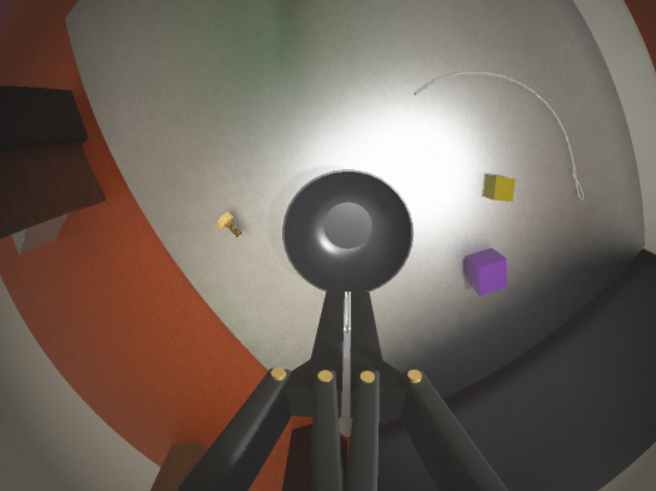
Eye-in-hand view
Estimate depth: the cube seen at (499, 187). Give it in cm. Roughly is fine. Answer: 35 centimetres.
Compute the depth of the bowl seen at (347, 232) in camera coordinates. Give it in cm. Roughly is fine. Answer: 42 centimetres.
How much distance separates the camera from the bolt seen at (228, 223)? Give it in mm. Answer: 412 millimetres.
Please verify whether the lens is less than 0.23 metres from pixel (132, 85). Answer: No.
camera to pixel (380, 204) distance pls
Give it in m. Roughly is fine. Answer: 0.39 metres.
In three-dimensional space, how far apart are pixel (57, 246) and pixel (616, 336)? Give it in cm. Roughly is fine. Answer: 321 centimetres.
